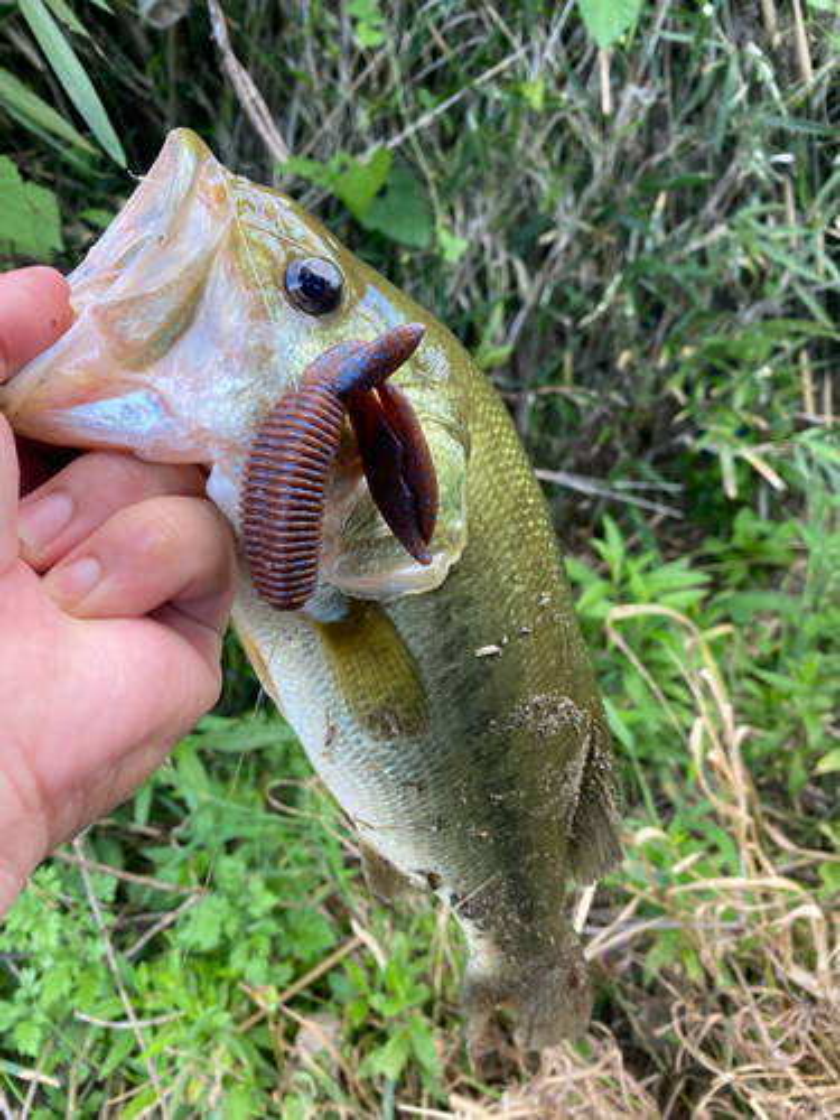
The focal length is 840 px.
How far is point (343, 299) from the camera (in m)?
0.240
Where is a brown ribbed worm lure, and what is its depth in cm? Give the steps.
Pixel: (314, 453)
Endpoints: (260, 596), (413, 323)
Size in the image = √((413 − 260)² + (596 − 323)²) = 313 px
True size ≈ 7.8 cm
Depth = focal length × true size ÷ size in the image = 840 × 7.8 ÷ 313 = 20.9 cm
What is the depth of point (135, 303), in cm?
21.7
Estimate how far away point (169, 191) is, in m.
0.224
